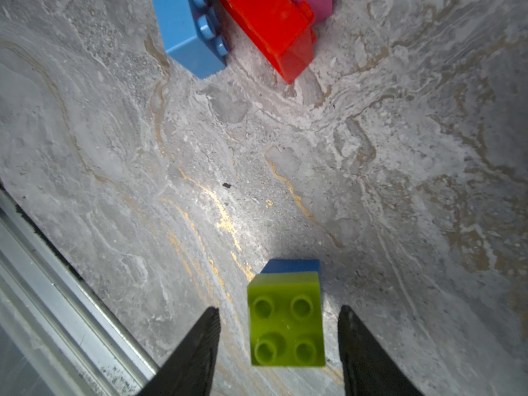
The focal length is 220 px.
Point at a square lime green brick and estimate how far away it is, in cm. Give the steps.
Position in the image: (283, 296)
Edge pixels: (250, 322), (321, 318)
Size in the image = √((321 - 250)² + (322 - 318)²) = 71 px
True size ≈ 2.9 cm
Distance from the camera = focal length × true size / size in the image = 220 × 2.9 / 71 = 9.0 cm
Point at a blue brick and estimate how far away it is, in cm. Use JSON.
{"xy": [189, 22], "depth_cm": 10.7}
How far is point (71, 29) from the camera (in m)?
0.16
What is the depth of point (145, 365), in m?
0.16
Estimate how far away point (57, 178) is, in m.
0.17
